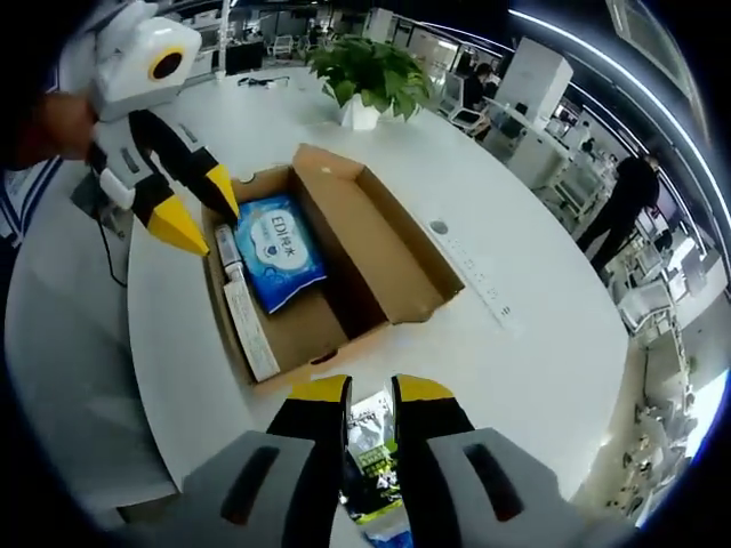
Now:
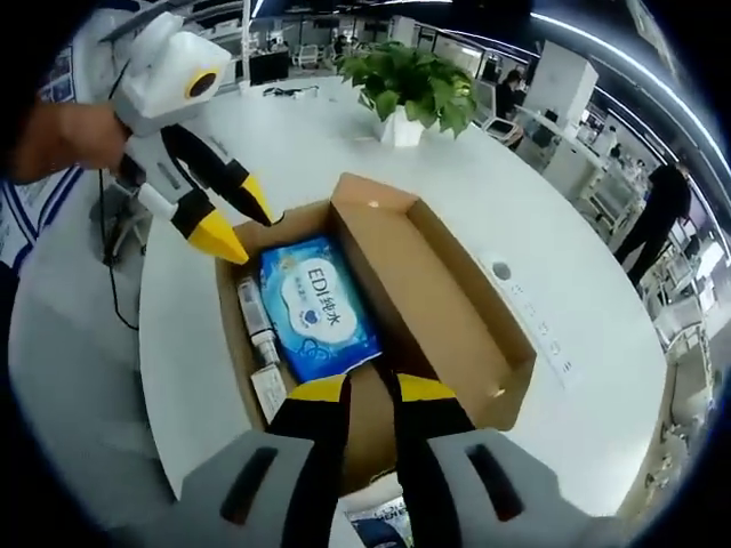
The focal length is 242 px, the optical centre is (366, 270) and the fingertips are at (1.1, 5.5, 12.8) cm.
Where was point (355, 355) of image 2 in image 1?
[305, 278]
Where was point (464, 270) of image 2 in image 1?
[401, 221]
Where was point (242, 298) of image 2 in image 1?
[219, 239]
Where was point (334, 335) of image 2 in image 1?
[289, 263]
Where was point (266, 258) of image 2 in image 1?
[240, 209]
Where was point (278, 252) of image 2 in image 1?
[248, 205]
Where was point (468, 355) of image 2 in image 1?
[403, 285]
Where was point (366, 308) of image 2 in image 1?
[315, 245]
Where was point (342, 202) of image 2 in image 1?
[300, 167]
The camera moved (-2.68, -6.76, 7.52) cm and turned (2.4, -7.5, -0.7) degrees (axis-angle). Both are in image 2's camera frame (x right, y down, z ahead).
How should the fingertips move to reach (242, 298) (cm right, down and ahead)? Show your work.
In image 1: (219, 239)
Lens distortion: too large to triangulate
Depth by eye ≈ 26.4 cm
Right of the camera ≈ -15.0 cm
Down from the camera ≈ 3.4 cm
From the fingertips = (right, down, depth) - fingertips = (-15.0, 3.4, 26.4) - (1.1, 5.5, 12.8) = (-16.1, -2.1, 13.6) cm
Between the fingers? no
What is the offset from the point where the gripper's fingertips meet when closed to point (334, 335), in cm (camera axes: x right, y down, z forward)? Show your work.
In image 1: (289, 263)
Lens distortion: small
Corrected for the turn = (289, 263) rotated by (-2.4, 7.5, 0.7) degrees = (323, 272)
Shift in y = 272 - 335 = -63 px
Pixels from centre = 272 - 270 = 2 px
Depth = (focal length × move down - pixels from centre × move ahead) / shift = (242 × (-6.76) - 2 × 7.52) / (-63) = (-1635.92 - 15.04) / (-63) = -1650.96 / (-63) = 26.2 cm
Right of the camera ≈ -3.7 cm
Down from the camera ≈ 7.3 cm
From the fingertips = (right, down, depth) - fingertips = (-3.7, 7.3, 26.2) - (1.1, 5.5, 12.8) = (-4.8, 1.8, 13.4) cm
Between the fingers? no
